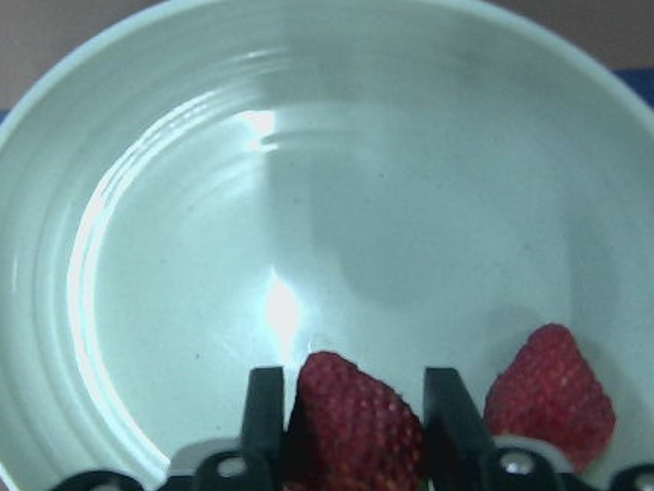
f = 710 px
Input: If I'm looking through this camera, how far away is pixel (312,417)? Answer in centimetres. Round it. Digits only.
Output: 15
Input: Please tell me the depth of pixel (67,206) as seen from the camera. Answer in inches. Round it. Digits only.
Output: 7
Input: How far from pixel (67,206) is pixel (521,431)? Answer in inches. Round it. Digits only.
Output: 5
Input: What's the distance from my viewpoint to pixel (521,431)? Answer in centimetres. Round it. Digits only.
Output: 17
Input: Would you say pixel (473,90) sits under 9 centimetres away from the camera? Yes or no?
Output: no
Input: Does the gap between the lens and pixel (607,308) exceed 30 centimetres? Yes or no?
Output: no
